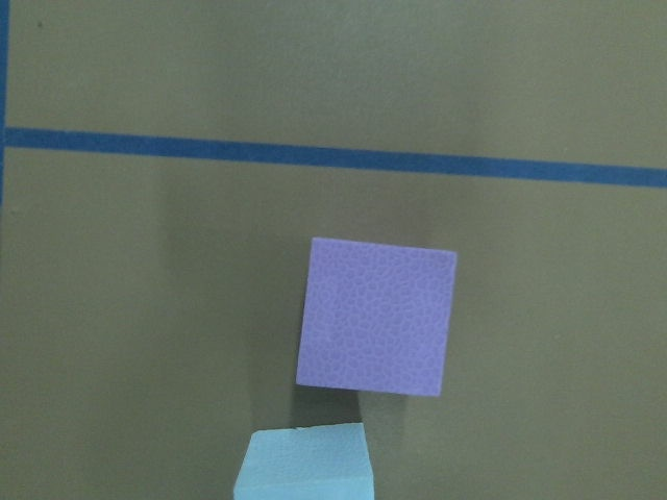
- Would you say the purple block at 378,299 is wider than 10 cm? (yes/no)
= No
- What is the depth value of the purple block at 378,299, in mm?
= 198
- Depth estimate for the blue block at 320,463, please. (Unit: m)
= 0.217
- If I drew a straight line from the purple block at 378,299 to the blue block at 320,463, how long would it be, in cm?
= 8.2
